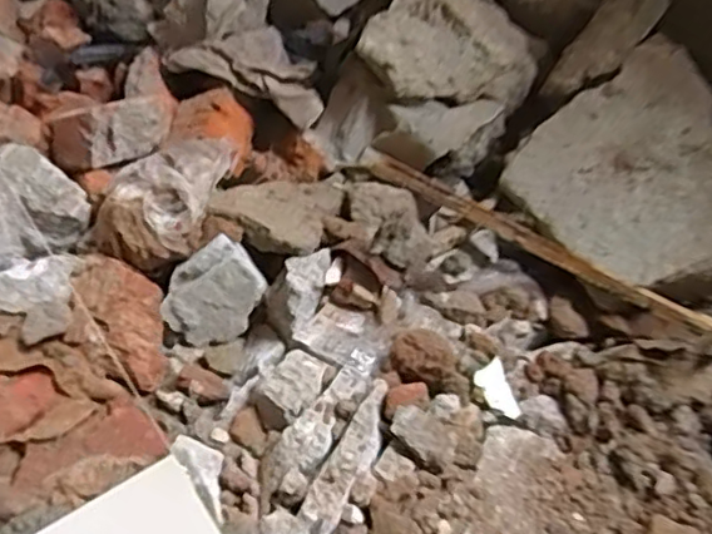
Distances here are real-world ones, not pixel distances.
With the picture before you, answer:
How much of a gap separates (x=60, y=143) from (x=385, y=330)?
273 millimetres

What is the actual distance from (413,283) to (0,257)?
280 mm

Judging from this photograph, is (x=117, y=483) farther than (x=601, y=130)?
No

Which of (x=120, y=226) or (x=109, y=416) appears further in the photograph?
(x=120, y=226)

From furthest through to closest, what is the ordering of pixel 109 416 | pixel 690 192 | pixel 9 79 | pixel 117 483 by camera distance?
pixel 9 79, pixel 690 192, pixel 109 416, pixel 117 483

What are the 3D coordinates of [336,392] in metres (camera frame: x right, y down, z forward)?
(-0.011, 0.074, 0.430)

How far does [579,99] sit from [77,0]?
0.42 metres

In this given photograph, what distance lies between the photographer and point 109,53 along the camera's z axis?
2.021 ft

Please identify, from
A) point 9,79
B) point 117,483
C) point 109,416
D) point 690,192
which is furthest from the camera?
point 9,79

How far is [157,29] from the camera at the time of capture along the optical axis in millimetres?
627

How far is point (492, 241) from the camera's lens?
52.7cm

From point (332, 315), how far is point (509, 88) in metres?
0.23

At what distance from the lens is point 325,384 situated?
0.43 m

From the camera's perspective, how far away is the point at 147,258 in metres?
0.47

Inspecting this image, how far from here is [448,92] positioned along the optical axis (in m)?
0.54

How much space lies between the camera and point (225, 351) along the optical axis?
486 millimetres

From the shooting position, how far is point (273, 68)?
57.0 centimetres

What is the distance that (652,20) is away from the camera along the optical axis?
0.52m

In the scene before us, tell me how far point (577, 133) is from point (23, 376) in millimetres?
394

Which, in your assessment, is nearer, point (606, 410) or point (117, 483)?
point (117, 483)

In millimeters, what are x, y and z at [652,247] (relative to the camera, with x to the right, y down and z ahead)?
(193, -13, 467)

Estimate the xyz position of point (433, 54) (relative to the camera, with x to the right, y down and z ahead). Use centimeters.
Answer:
(5.6, -15.5, 53.2)

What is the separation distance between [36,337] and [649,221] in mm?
391
